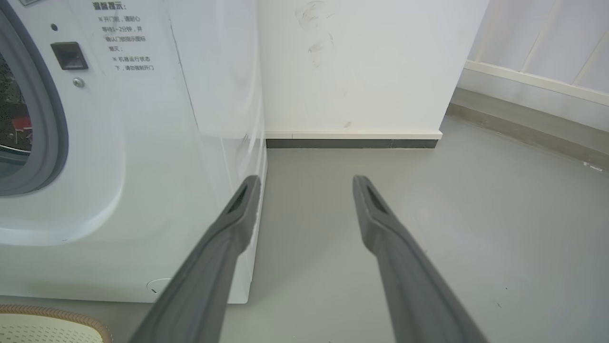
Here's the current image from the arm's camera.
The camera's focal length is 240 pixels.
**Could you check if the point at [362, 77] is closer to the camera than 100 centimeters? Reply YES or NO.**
YES

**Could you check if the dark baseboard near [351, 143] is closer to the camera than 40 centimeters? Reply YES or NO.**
NO

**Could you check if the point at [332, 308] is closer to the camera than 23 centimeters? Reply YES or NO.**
NO

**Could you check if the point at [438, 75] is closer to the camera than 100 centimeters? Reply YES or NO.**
YES

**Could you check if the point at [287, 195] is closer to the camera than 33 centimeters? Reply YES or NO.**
NO

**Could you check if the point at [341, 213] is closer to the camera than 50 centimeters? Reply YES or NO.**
NO

